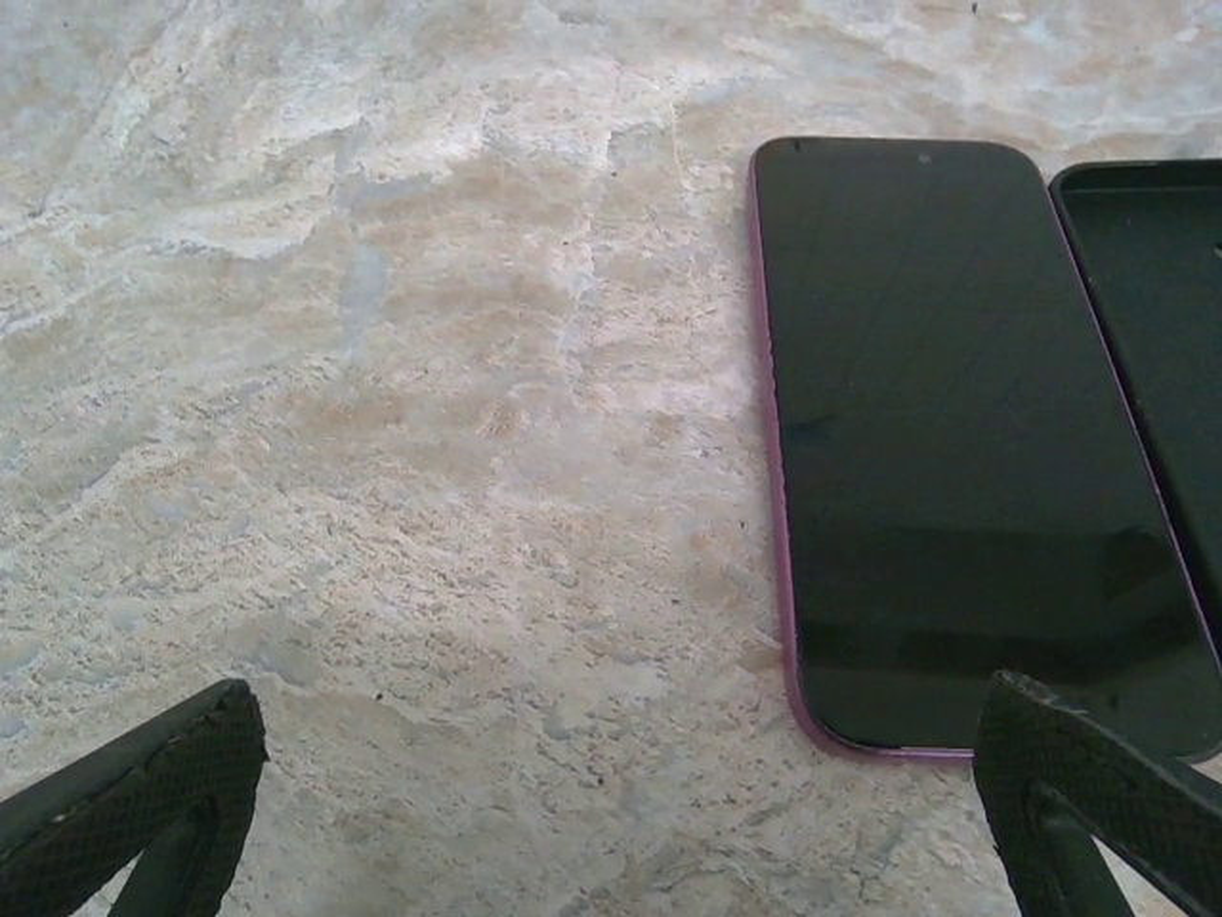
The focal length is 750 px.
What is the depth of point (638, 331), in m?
0.167
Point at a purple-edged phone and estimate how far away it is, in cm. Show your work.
Position in the image: (955, 442)
Opposite edges: (773, 466), (1134, 435)
Apparent size = √((1134 - 773)² + (466 - 435)²) = 362 px
True size ≈ 7.1 cm
Depth = focal length × true size / apparent size = 750 × 7.1 / 362 = 14.7 cm
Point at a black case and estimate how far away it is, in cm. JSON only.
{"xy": [1167, 325], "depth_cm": 16.3}
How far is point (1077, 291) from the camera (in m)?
0.161
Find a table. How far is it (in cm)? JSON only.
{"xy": [382, 383], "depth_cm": 15.9}
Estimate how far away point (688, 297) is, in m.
0.173
